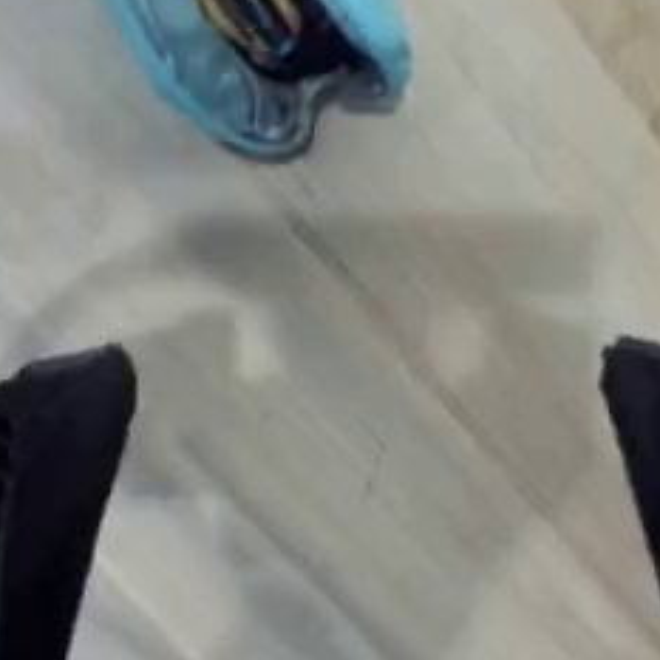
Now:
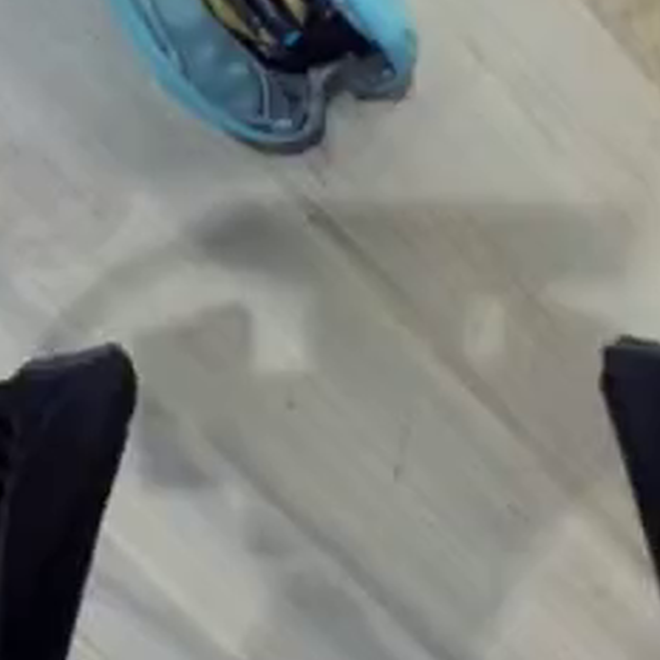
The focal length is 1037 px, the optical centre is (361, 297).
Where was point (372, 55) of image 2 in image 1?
[365, 69]
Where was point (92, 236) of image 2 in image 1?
[74, 237]
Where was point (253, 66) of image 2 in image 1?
[246, 74]
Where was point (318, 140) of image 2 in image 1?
[305, 151]
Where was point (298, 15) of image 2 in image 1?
[293, 25]
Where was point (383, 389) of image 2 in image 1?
[360, 402]
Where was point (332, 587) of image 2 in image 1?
[300, 598]
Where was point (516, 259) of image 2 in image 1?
[497, 278]
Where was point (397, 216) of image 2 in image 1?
[382, 231]
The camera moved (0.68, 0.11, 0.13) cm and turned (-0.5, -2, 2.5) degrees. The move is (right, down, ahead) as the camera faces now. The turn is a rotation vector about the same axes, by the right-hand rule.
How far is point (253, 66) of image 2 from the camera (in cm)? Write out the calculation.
Match in image 1: (246, 74)
Lens distortion: small
With the camera's turn undone = (246, 74) rotated by (0.5, 2, -2.5) degrees = (273, 70)
Parallax in x = 273 - 253 = 20 px
Pixels from centre = 273 - 361 = -88 px
Depth = (focal length * move right - pixels from centre * move ahead) / parallax = (1037 * 0.68 - (-88) * 0.13) / 20 = (705.16 - (-11.44)) / 20 = 716.6 / 20 = 35.8 cm
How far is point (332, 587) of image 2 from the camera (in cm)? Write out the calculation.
Match in image 1: (300, 598)
Lens distortion: small
With the camera's turn undone = (300, 598) rotated by (0.5, 2, -2.5) degrees = (349, 589)
Parallax in x = 349 - 332 = 17 px
Pixels from centre = 349 - 361 = -12 px
Depth = (focal length * move right - pixels from centre * move ahead) / parallax = (1037 * 0.68 - (-12) * 0.13) / 17 = (705.16 - (-1.56)) / 17 = 706.72 / 17 = 41.6 cm
